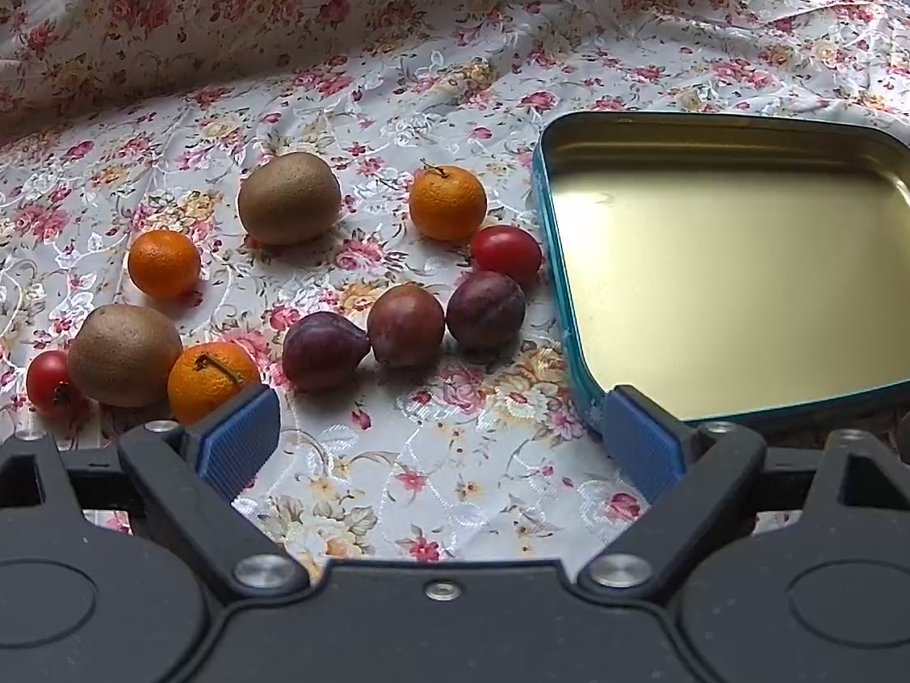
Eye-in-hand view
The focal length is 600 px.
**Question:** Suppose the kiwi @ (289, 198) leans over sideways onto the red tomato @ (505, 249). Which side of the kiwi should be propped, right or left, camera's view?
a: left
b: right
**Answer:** b: right

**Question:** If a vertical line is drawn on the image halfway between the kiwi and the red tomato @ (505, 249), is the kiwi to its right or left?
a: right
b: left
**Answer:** b: left

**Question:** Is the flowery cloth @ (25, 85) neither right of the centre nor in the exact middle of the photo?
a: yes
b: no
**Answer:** a: yes

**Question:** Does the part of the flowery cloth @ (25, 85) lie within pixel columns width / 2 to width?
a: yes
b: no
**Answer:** b: no

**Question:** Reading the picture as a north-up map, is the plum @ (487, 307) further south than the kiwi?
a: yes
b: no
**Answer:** a: yes

